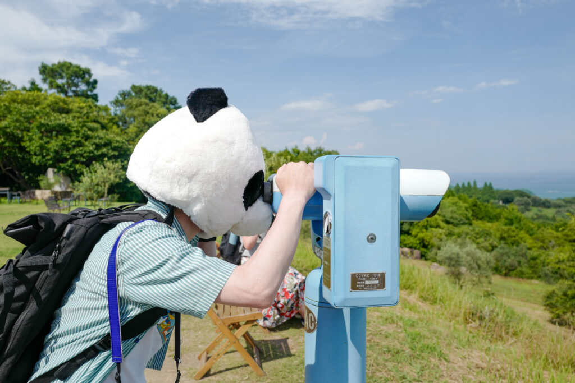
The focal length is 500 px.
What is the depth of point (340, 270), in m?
1.313
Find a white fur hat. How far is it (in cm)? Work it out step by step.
Pixel: (205, 166)
Edge pixels: (166, 116), (258, 232)
Apparent size = sqrt((258 - 166)**2 + (232 - 116)**2) = 148 px
Actual size ~ 37.9 cm
Depth = focal length * actual size / apparent size = 500 * 37.9 / 148 = 128.0 cm
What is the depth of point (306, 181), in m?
1.312
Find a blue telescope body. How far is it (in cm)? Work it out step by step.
Pixel: (365, 224)
Edge pixels: (339, 307), (386, 157)
Apparent size = sqrt((386 - 339)**2 + (307 - 157)**2) = 157 px
Actual size ~ 41.6 cm
Depth = focal length * actual size / apparent size = 500 * 41.6 / 157 = 132.5 cm
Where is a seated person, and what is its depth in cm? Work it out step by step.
Pixel: (285, 292)
Edge pixels: (253, 236), (292, 316)
Apparent size = sqrt((292 - 253)**2 + (316 - 236)**2) = 89 px
Actual size ~ 64.5 cm
Depth = focal length * actual size / apparent size = 500 * 64.5 / 89 = 362.4 cm
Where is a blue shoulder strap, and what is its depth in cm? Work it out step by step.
Pixel: (114, 300)
Edge pixels: (113, 360), (126, 227)
Apparent size = sqrt((126 - 113)**2 + (360 - 227)**2) = 134 px
Actual size ~ 29.9 cm
Depth = focal length * actual size / apparent size = 500 * 29.9 / 134 = 111.6 cm
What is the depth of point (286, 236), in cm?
116.7
